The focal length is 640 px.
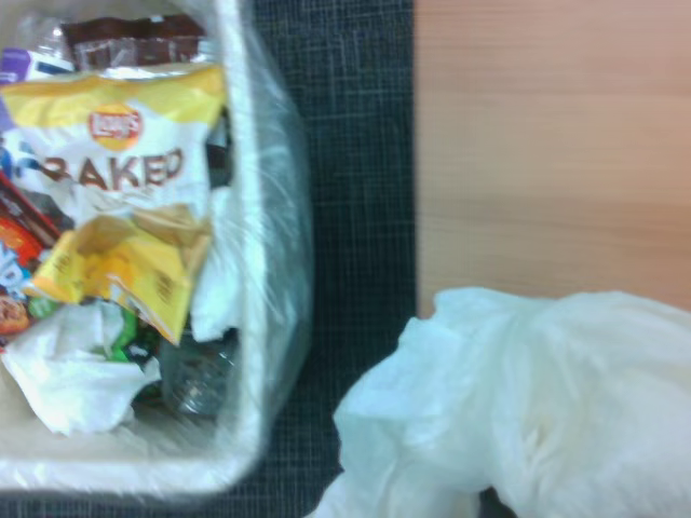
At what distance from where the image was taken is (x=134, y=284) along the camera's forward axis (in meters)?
0.464

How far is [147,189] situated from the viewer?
457 millimetres

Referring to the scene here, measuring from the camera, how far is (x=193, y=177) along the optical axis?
45.8 centimetres

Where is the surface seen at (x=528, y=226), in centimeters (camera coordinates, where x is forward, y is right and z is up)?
(32.8, 8.8, 1.8)

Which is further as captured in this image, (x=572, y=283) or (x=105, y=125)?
(x=105, y=125)

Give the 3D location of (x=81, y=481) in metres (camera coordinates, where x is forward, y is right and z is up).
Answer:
(0.424, -0.177, -0.143)

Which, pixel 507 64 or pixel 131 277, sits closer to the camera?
pixel 507 64

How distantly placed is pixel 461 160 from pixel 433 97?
0.036 metres

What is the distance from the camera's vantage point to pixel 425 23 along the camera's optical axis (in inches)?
13.50

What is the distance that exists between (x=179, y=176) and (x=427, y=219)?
206mm

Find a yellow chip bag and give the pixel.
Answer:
(131, 215)

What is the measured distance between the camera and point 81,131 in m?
0.454

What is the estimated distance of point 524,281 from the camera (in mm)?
326

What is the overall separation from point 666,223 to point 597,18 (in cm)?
11.0

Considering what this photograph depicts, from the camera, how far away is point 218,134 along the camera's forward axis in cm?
46.5

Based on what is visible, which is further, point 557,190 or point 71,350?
point 71,350

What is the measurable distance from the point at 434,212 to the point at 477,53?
8.6 centimetres

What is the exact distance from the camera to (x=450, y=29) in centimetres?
34.0

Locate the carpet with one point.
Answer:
(356, 161)
